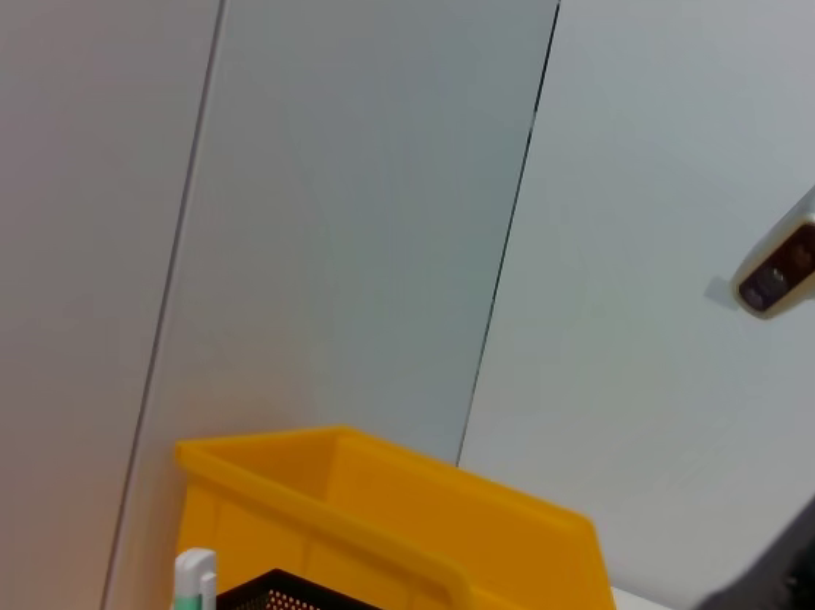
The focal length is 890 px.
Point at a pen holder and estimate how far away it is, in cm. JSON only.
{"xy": [278, 609], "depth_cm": 36.3}
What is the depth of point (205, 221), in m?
0.467
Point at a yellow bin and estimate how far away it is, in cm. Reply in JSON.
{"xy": [390, 558], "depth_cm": 40.1}
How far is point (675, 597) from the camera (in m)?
0.756
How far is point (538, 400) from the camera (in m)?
0.806
